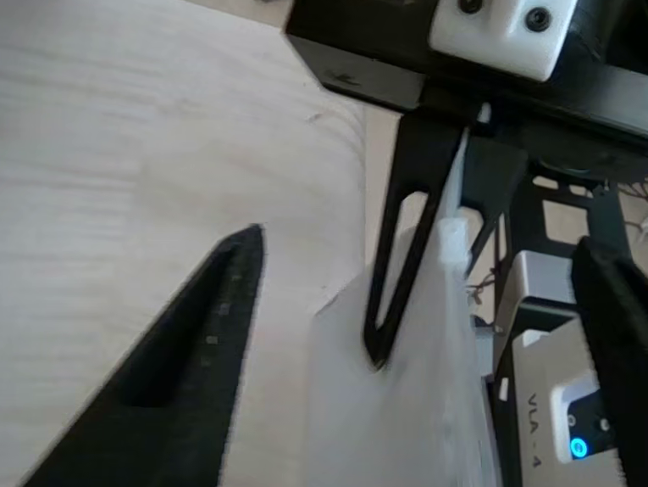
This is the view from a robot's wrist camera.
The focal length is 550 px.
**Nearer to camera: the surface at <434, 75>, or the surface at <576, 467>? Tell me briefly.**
That would be the surface at <434, 75>.

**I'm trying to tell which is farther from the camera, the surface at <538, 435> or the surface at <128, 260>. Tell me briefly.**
The surface at <538, 435> is further.

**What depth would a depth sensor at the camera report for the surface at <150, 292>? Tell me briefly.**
Depth: 26.5 centimetres.

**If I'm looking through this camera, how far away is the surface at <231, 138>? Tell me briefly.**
It's roughly 31.9 centimetres from the lens.

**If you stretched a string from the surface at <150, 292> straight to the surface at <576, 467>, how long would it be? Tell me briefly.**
I'd say 32.6 centimetres.

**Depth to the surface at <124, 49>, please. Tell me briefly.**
The camera is 32.8 centimetres from the surface at <124, 49>.

